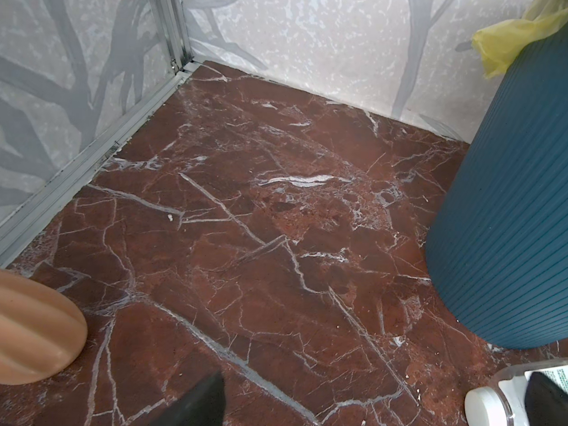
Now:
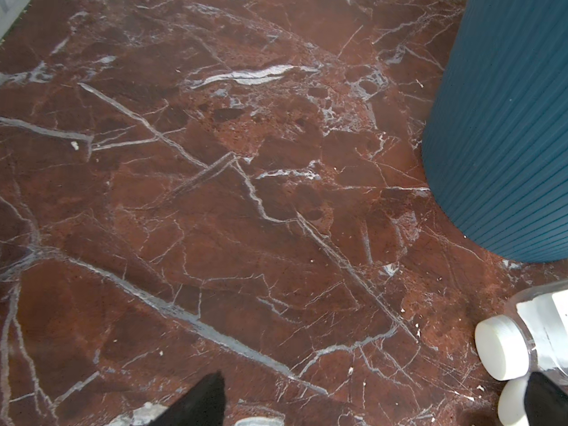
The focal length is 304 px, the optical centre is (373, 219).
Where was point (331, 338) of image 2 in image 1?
[349, 393]
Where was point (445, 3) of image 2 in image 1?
[445, 143]
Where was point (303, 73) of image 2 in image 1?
[340, 182]
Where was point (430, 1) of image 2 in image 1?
[434, 140]
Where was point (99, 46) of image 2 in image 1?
[196, 148]
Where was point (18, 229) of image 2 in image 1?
[120, 276]
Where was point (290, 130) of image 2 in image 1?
[328, 223]
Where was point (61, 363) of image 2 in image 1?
[136, 388]
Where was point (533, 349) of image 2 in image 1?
[510, 417]
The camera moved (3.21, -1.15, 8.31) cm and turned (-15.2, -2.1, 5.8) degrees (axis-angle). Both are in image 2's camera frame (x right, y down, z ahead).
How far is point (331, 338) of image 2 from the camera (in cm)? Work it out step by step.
In image 1: (349, 393)
Lens distortion: small, but non-square pixels can throw off triangulation
Estimated depth ~ 23.1 cm
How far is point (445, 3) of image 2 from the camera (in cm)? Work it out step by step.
In image 1: (445, 143)
Lens distortion: small, but non-square pixels can throw off triangulation
Estimated depth ~ 39.8 cm
